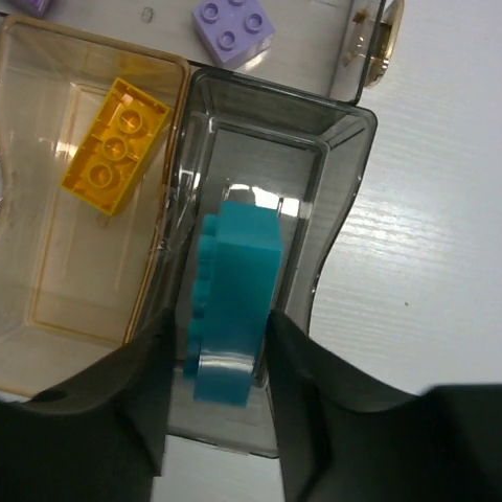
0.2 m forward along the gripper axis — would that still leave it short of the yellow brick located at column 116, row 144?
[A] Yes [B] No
[B] No
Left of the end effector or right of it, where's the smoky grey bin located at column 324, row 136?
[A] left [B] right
[B] right
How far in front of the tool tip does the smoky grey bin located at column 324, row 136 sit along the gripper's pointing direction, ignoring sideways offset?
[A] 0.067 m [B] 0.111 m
[B] 0.111 m
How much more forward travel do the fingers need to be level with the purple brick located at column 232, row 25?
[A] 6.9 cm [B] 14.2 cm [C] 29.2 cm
[B] 14.2 cm
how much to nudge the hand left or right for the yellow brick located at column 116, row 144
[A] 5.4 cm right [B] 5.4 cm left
[B] 5.4 cm left
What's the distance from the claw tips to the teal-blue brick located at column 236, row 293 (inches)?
0.8 in
